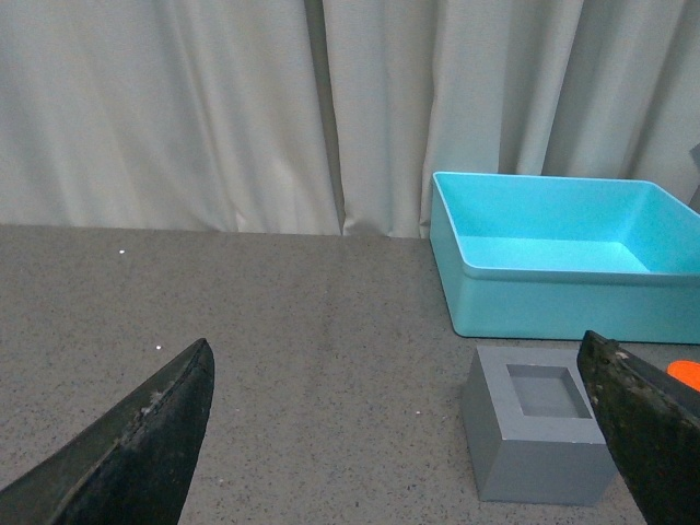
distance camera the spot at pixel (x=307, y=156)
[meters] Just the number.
0.601

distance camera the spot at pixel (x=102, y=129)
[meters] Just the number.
0.593

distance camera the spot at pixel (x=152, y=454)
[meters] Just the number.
0.072

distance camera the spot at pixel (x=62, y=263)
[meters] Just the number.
0.591

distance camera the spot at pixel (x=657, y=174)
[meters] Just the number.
0.641

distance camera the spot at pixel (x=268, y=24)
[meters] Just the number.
0.512

